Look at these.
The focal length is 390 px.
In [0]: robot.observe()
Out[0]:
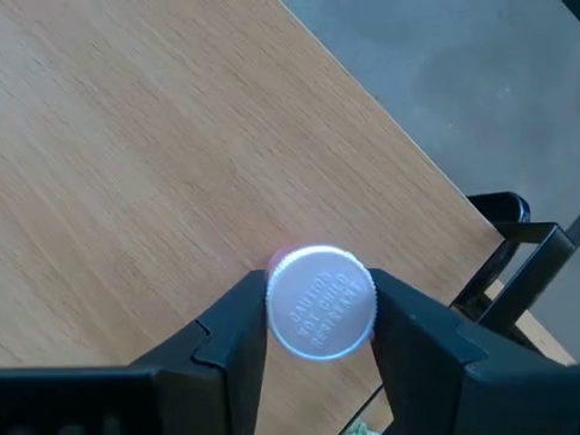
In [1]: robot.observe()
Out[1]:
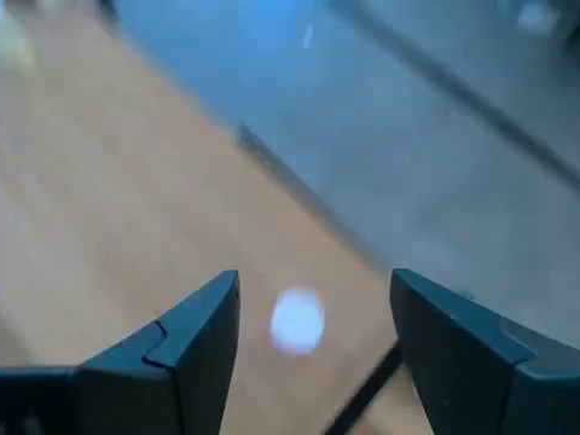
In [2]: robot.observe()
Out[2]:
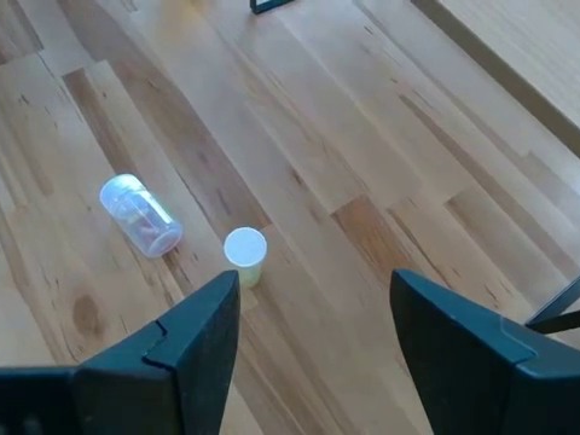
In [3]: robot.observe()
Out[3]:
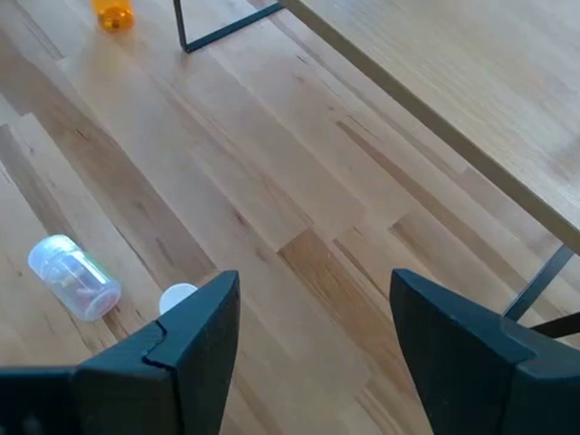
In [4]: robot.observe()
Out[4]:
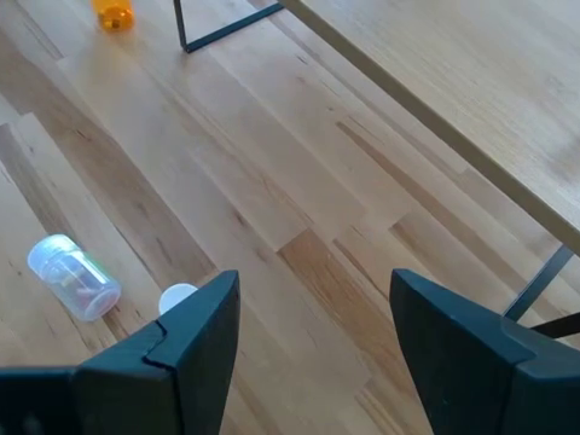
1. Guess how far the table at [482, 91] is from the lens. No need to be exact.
222 millimeters.
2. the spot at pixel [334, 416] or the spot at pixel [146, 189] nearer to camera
The spot at pixel [334, 416].
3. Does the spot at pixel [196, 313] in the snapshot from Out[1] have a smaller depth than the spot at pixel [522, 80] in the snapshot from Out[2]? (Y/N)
Y.
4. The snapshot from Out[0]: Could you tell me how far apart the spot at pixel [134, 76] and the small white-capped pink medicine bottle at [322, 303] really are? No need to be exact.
114 millimeters.
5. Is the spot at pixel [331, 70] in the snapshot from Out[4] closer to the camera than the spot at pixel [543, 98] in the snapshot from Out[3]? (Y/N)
N.
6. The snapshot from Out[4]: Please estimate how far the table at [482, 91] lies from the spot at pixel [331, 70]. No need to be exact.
229 millimeters.
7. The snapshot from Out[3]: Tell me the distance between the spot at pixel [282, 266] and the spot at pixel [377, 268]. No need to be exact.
79 millimeters.
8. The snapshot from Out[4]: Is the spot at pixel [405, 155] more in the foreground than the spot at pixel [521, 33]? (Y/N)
N.
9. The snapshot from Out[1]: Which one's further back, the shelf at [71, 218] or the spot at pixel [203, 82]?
The spot at pixel [203, 82].
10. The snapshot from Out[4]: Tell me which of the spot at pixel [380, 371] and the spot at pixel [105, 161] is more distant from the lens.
The spot at pixel [105, 161].
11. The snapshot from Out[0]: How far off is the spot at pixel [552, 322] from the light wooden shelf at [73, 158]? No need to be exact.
1515 millimeters.
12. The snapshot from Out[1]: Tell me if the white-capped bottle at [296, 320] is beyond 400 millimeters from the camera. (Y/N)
N.
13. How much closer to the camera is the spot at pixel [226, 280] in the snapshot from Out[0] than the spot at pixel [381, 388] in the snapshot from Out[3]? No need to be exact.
131 millimeters.
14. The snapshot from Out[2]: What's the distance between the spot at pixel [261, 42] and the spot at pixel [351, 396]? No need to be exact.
338 millimeters.
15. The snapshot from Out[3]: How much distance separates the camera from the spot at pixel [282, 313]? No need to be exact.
298 millimeters.
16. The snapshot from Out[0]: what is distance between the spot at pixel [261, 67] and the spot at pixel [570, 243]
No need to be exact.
133 millimeters.
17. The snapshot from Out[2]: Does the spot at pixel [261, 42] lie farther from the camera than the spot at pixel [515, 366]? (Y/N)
Y.
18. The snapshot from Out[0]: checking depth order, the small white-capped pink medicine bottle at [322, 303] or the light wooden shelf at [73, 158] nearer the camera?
The small white-capped pink medicine bottle.
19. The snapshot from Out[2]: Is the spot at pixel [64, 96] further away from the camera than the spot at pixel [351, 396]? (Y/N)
Y.
